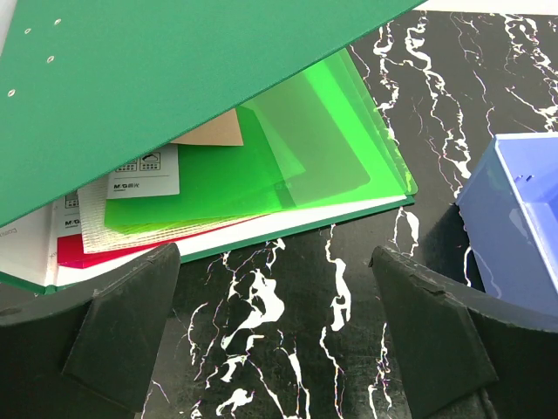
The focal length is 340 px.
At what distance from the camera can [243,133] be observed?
1.017ft

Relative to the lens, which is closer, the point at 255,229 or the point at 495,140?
the point at 495,140

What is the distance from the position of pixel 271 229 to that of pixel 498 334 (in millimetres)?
203

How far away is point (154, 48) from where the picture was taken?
188 mm

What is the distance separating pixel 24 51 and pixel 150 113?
0.583 feet

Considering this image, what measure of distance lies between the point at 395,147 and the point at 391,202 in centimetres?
6.5

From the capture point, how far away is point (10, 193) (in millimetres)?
175

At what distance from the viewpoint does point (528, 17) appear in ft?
1.418

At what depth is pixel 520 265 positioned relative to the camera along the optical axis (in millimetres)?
195

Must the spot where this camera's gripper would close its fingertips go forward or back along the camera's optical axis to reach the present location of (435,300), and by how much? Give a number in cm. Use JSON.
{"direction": "back", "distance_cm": 5.6}

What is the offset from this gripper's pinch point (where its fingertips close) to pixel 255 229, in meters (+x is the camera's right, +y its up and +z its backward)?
(-0.017, 0.007, -0.114)

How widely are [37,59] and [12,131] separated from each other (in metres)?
0.071

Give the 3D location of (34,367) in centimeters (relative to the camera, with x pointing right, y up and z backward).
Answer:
(-4.6, -2.9, -6.3)

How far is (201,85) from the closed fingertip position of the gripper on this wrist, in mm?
85

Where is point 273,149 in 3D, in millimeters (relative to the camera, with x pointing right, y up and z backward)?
(-6, 56, -303)

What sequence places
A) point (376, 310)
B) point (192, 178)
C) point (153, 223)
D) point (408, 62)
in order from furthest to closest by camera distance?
point (408, 62) > point (192, 178) > point (153, 223) > point (376, 310)

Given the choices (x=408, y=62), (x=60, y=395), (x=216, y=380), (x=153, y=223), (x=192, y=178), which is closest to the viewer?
(x=60, y=395)

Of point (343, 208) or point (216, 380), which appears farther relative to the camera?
point (343, 208)

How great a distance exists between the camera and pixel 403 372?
11.7 cm

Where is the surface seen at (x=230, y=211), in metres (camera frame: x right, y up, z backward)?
(-0.039, 0.001, -0.266)

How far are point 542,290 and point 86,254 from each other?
28.5 cm

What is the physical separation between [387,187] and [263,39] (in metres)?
0.172

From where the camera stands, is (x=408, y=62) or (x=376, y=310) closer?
(x=376, y=310)

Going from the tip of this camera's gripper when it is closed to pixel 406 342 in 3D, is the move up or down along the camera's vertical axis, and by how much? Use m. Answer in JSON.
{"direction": "down", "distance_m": 0.024}

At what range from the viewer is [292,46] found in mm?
145

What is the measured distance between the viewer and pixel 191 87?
159 mm

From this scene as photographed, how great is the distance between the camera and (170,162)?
0.274 metres
